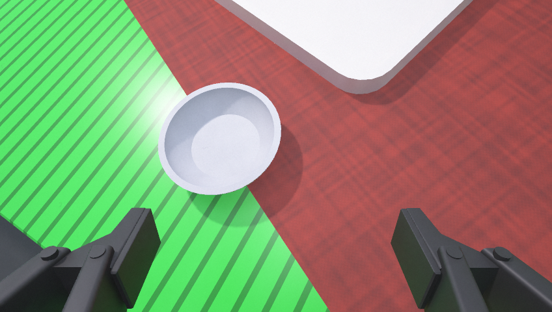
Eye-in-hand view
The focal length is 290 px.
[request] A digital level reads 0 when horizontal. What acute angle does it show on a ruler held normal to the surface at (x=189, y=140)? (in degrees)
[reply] 50 degrees.
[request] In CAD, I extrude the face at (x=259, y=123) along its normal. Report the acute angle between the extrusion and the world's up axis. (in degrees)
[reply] 43 degrees.
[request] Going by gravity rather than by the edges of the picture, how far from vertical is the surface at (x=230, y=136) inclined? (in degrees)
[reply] 90 degrees.
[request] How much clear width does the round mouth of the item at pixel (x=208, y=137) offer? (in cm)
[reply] 7 cm.
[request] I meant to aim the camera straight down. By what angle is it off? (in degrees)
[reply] 25 degrees.
